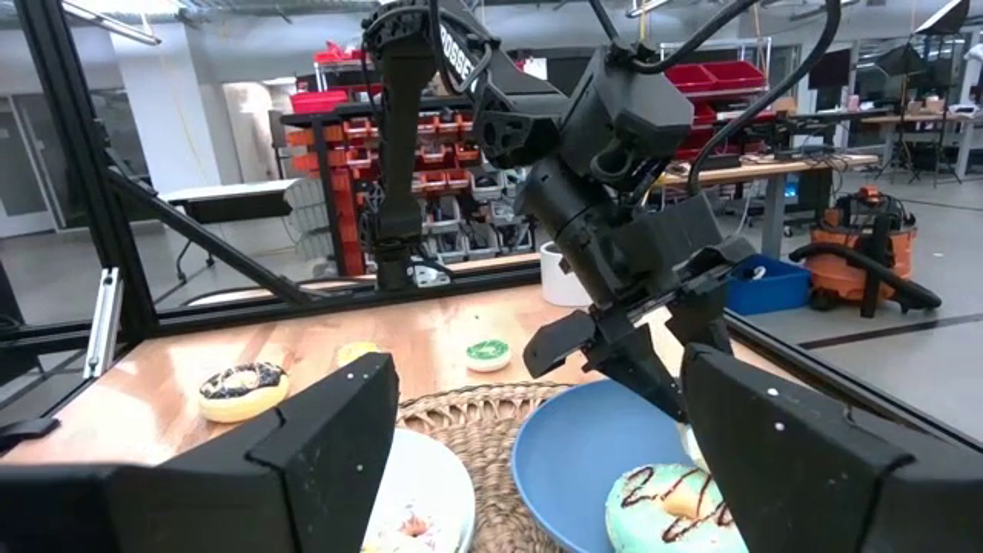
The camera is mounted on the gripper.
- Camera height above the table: 0.224 m
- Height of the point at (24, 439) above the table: 0.000 m
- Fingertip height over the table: 0.176 m
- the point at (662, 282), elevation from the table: 0.131 m
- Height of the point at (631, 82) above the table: 0.249 m
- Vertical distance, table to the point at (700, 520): 0.028 m
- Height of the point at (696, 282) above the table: 0.123 m
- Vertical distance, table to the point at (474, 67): 0.282 m
